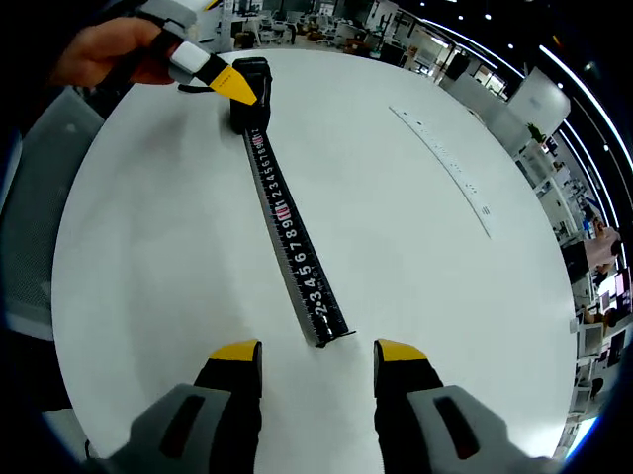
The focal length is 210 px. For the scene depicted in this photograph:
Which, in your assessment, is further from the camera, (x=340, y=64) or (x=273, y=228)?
(x=340, y=64)

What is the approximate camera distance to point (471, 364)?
15.0 cm

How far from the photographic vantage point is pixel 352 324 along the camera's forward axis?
0.490 feet

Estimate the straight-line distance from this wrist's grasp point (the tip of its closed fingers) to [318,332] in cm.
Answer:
0.7

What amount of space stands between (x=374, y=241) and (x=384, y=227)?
2.1cm

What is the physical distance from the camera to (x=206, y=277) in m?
0.140

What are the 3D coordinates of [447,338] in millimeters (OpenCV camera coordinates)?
(121, 90, 158)

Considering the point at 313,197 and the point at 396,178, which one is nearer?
the point at 313,197

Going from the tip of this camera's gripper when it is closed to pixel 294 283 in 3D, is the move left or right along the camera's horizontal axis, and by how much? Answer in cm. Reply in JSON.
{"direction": "left", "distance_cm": 2.2}

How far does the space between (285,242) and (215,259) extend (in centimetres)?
5.7

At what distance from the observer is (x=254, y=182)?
0.609 feet

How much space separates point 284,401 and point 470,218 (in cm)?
30.3

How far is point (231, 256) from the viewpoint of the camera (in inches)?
5.97

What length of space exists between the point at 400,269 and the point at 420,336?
6.4cm

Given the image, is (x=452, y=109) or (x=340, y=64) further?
(x=452, y=109)

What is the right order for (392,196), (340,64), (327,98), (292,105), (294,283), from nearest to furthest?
(294,283), (392,196), (292,105), (327,98), (340,64)

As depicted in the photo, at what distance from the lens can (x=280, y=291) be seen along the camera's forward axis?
0.148 metres

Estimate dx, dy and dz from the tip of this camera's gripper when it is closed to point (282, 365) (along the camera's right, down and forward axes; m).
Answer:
(-0.030, 0.023, 0.001)

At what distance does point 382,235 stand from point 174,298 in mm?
186

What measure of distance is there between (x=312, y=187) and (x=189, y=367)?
0.618 ft

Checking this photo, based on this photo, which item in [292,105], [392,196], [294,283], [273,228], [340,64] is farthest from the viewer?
[340,64]

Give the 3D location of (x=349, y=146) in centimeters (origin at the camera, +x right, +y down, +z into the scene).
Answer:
(3.6, -12.1, 23.8)

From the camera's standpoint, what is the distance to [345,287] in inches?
6.32

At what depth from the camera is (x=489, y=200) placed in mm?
279

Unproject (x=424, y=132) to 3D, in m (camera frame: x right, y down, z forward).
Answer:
(0.195, -0.208, 0.316)

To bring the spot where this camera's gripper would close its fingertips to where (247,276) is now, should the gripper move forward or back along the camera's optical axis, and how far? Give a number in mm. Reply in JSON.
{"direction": "forward", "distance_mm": 22}

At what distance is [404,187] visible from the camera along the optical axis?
22.7cm
